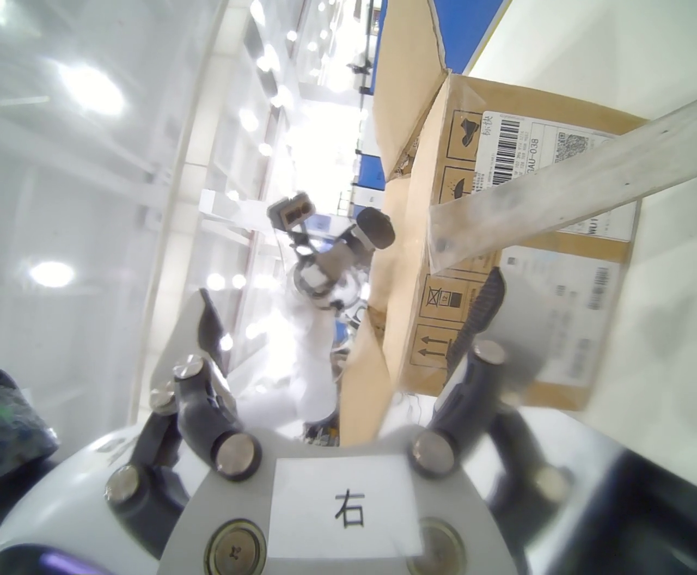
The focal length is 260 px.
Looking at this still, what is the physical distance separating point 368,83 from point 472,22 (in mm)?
1257

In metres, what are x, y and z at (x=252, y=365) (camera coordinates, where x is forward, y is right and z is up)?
(6.950, -2.368, -2.286)

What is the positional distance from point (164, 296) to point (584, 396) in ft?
20.297

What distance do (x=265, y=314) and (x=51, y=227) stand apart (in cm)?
469.5

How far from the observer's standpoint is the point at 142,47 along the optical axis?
11.588 ft

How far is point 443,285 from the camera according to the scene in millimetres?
197

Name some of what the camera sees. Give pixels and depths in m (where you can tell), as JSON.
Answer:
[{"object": "white sticker", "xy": [348, 511]}, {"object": "white rectangular shipping label", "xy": [523, 140], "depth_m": 0.170}]

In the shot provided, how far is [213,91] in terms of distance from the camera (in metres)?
4.578

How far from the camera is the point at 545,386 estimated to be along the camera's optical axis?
0.203 meters

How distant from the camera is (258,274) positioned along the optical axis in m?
6.972

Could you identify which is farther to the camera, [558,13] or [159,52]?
[159,52]

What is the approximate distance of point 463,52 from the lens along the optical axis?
2348mm

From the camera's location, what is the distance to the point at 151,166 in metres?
4.272

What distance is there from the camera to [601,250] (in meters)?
0.180

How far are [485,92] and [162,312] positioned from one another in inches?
246.16

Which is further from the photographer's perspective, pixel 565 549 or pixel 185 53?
pixel 185 53

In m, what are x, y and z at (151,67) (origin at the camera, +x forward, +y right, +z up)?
(3.762, -2.914, 3.276)
